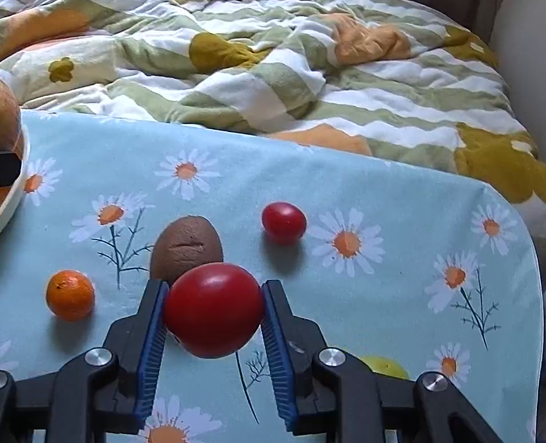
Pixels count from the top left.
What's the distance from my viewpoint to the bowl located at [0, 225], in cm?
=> It's 22.3 centimeters away.
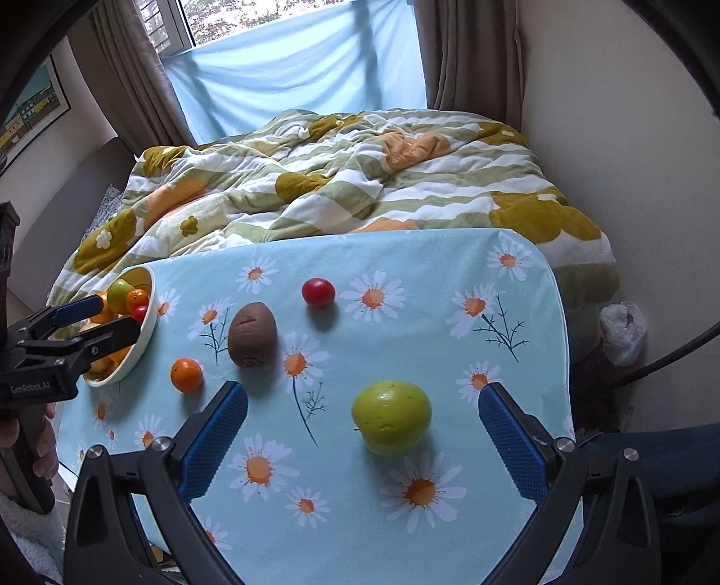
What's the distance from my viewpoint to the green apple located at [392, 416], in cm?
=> It's 16.1 centimeters away.
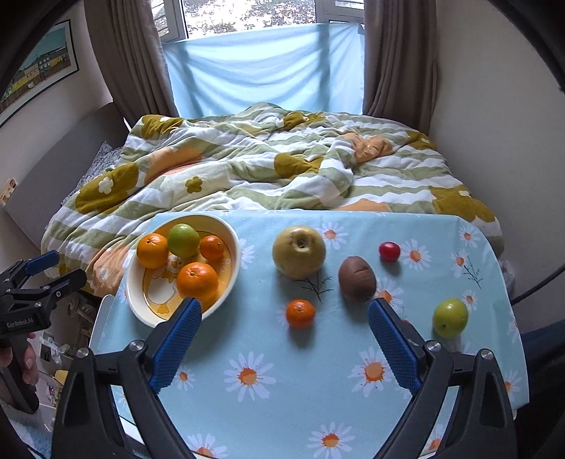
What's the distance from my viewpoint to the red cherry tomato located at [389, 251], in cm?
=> It's 29.1 centimeters away.
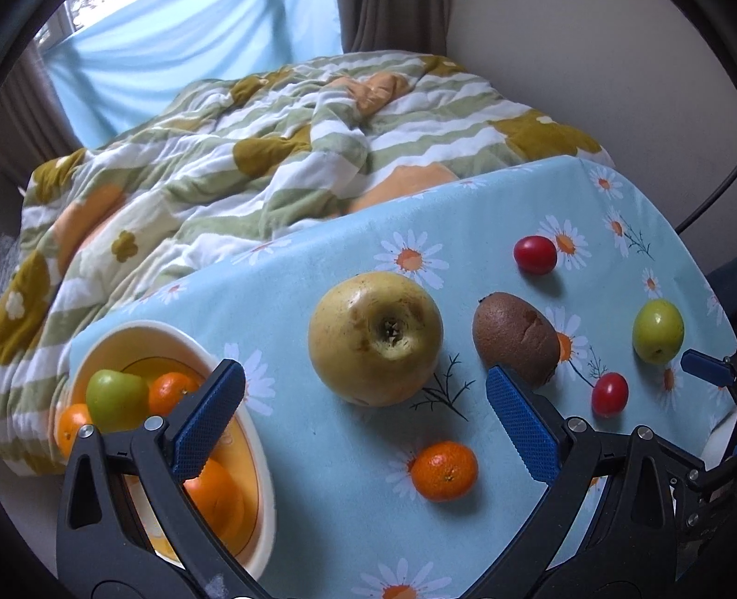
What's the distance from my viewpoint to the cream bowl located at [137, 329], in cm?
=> It's 14.9 centimeters away.
